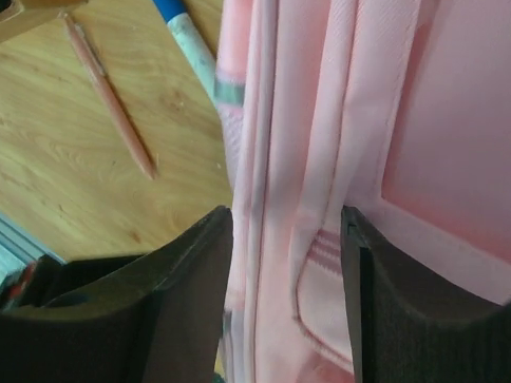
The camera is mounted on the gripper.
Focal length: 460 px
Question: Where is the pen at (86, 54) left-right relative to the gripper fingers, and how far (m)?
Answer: 0.165 metres to the left

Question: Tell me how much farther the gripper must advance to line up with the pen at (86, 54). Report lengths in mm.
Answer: 207 millimetres

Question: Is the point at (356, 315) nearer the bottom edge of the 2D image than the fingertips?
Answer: yes

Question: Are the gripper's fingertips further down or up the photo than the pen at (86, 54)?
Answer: down

